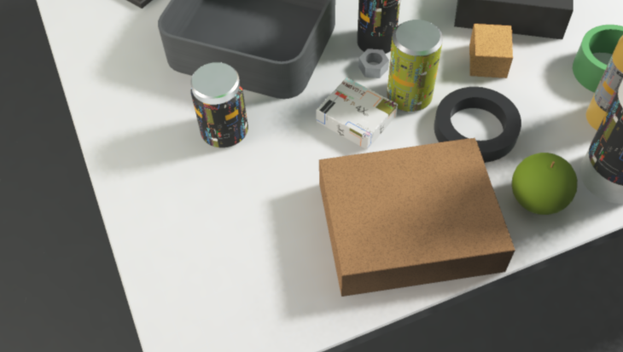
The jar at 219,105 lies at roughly 0.930 m from the camera.
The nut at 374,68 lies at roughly 1.056 m from the camera.
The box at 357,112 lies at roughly 1.000 m from the camera.
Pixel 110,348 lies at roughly 1.593 m from the camera.
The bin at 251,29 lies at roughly 1.131 m from the camera.
